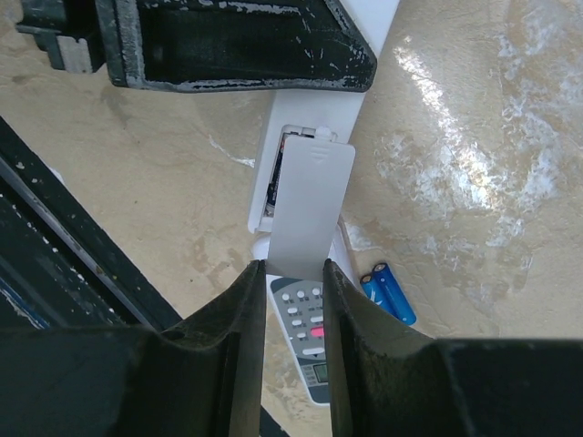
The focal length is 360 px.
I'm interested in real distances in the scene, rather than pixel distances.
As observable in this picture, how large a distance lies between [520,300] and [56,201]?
12.41 inches

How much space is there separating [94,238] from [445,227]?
0.769 feet

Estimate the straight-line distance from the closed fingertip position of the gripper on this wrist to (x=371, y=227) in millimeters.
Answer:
77

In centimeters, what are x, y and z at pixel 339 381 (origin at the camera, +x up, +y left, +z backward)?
(-3.8, -1.0, -8.6)

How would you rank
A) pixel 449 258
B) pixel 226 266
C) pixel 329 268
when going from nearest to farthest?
pixel 329 268 < pixel 449 258 < pixel 226 266

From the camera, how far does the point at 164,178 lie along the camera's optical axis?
0.22 metres

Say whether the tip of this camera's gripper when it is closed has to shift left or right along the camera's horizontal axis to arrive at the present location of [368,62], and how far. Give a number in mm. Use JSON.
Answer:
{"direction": "right", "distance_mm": 26}

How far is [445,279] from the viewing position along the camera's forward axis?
0.22 metres

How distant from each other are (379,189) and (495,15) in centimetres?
9.7

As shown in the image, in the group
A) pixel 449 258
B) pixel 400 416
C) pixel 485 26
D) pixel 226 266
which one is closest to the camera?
pixel 400 416

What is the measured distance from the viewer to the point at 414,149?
0.624 ft

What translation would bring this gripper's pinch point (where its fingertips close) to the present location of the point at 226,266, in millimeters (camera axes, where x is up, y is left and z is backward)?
(-10, 46, -87)

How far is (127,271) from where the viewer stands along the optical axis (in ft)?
0.84

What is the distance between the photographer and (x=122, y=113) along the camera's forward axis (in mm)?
207

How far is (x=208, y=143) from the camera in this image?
20.7 cm

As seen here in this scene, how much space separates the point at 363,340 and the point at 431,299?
17.4cm

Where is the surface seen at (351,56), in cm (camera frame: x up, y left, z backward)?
(5.7, -1.8, -12.3)

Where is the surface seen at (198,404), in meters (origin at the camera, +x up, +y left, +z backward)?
(-0.028, 0.016, -0.055)

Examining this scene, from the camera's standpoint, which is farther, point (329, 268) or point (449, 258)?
point (449, 258)

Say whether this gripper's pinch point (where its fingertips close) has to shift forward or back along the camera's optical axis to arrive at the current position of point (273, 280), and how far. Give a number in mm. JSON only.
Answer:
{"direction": "forward", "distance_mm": 67}

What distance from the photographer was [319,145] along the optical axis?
0.12 metres

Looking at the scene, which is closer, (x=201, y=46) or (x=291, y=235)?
(x=201, y=46)

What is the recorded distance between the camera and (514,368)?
0.03 metres

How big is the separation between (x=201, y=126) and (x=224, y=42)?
0.10 m

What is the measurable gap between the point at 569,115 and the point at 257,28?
158mm

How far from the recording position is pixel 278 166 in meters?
0.16

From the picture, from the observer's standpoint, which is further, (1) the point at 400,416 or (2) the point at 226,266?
(2) the point at 226,266
